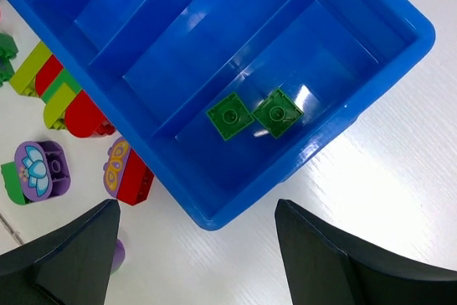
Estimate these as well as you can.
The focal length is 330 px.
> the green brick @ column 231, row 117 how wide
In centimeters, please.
roughly 3.1 centimeters
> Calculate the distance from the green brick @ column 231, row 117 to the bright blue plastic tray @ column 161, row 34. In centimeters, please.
roughly 11.0 centimeters
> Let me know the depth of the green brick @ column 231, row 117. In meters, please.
roughly 0.292 meters
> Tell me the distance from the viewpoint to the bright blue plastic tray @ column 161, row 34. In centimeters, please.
roughly 31.9 centimeters
